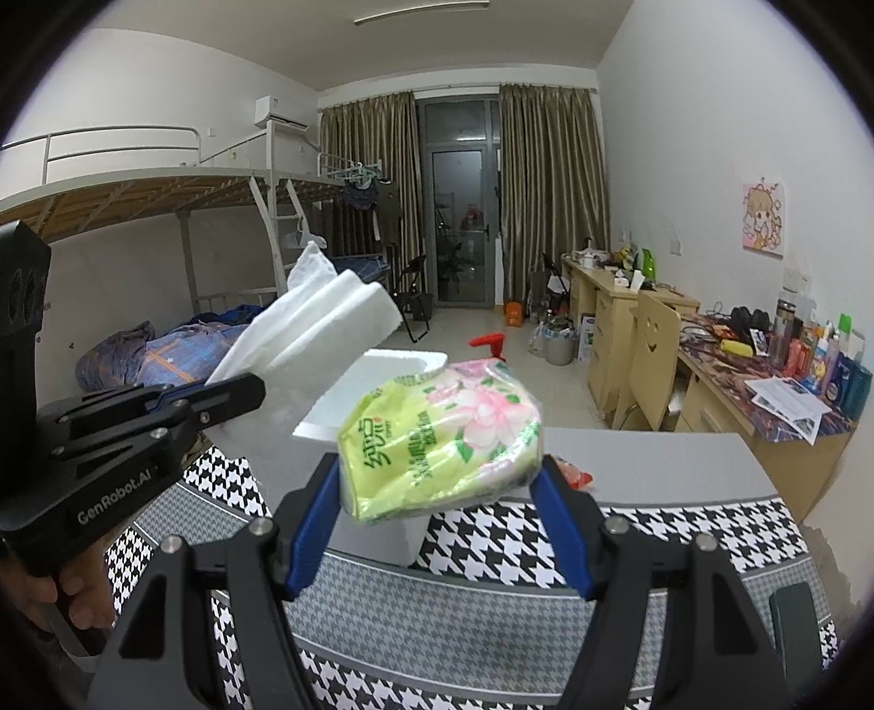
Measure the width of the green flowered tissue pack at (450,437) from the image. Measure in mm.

69 mm.

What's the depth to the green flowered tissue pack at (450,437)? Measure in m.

0.109 m.

